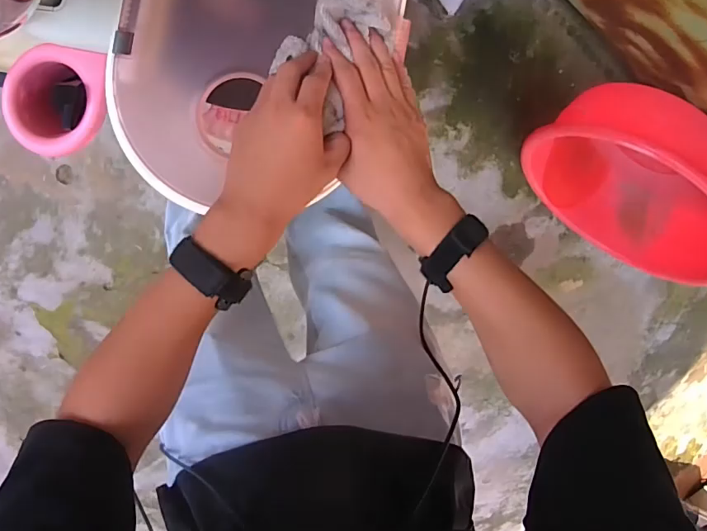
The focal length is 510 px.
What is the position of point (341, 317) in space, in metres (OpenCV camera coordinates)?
(-0.015, 0.070, 0.691)

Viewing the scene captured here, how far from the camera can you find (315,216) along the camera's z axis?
96.6cm

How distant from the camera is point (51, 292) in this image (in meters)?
1.25

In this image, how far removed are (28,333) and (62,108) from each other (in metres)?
1.17

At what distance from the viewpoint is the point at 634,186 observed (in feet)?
4.17

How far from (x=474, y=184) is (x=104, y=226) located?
972mm

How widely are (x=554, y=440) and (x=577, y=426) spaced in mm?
20

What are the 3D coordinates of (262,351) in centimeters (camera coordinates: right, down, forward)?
(-11.0, 10.9, 62.5)

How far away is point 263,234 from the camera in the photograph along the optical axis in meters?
0.36

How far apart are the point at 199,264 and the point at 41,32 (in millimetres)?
285

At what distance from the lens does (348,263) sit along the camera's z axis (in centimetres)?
75.6

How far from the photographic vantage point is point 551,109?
1.25 meters

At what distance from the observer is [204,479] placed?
1.600 ft

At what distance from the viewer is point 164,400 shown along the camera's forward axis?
0.35 meters

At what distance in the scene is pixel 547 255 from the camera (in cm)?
149.7

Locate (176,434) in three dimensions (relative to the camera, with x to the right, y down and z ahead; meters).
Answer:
(-0.195, 0.204, 0.548)

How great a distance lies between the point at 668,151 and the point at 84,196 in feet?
4.26

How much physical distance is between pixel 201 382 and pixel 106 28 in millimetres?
406
